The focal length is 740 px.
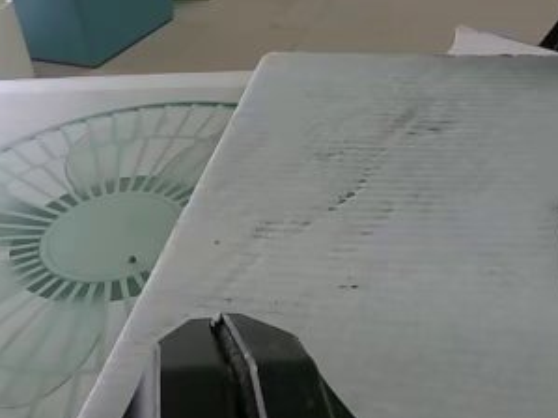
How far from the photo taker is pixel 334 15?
480mm

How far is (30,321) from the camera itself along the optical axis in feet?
0.40

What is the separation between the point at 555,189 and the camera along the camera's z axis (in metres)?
0.15

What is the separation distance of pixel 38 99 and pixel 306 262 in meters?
0.10

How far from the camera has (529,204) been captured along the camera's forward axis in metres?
0.15

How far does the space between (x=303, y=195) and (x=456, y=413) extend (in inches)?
2.62

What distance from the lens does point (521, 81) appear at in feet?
0.64

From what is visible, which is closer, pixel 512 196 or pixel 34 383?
pixel 34 383

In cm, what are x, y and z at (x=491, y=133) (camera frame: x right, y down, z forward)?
(4.7, -1.7, 17.5)

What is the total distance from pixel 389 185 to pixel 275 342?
0.09 metres

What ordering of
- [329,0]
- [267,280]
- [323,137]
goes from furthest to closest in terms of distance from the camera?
[329,0] → [323,137] → [267,280]

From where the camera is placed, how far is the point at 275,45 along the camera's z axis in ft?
1.48

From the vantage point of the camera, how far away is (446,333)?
12.1 cm

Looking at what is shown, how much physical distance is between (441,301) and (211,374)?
0.07 m

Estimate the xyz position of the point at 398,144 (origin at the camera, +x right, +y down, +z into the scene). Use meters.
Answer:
(0.027, -0.014, 0.174)

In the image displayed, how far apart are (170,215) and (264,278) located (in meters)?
0.02

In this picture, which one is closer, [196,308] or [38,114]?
[196,308]

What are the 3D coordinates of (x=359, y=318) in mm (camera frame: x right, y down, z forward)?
(13, 18, 126)

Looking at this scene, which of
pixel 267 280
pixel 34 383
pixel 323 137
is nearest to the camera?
pixel 34 383

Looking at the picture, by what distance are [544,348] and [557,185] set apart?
0.159 feet

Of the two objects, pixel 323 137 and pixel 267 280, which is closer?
pixel 267 280

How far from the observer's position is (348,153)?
173mm

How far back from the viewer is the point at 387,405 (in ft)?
0.36
